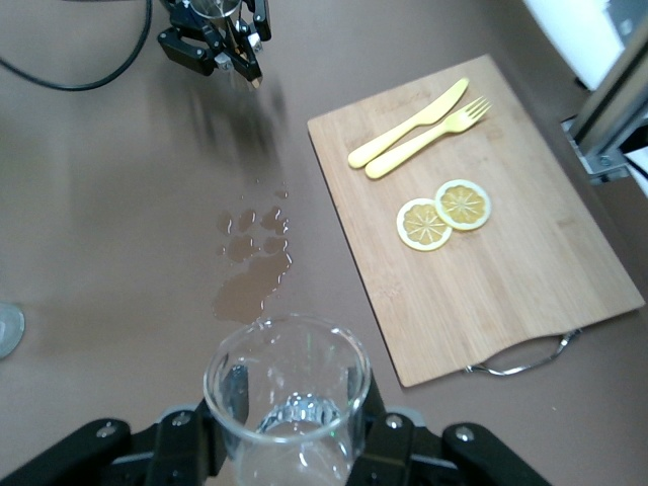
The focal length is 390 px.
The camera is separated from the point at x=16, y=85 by 0.63 metres.
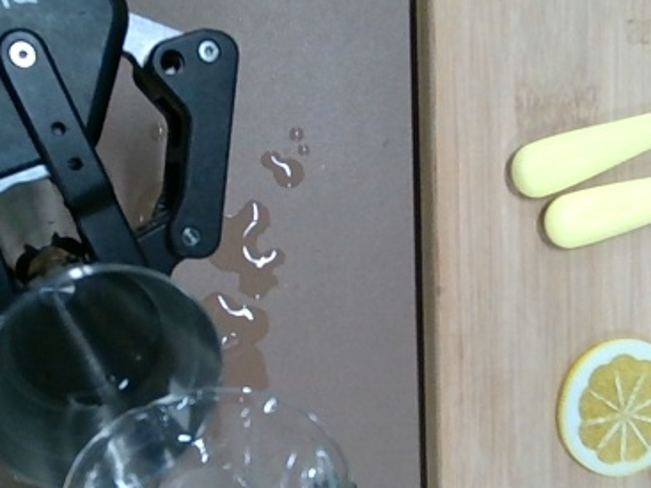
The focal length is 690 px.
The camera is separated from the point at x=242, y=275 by 0.28 metres.
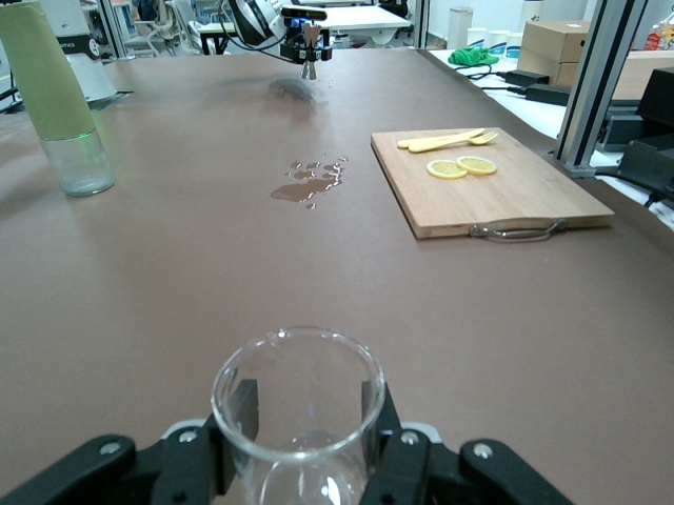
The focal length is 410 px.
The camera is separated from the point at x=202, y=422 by 0.13 metres.
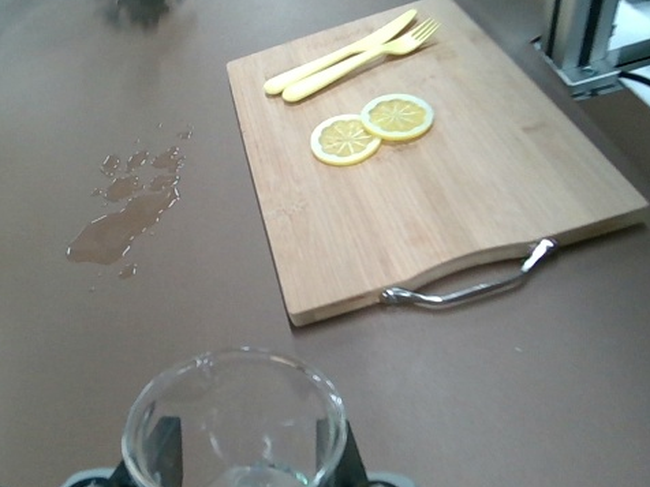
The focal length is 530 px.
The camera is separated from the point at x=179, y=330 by 0.36 metres.
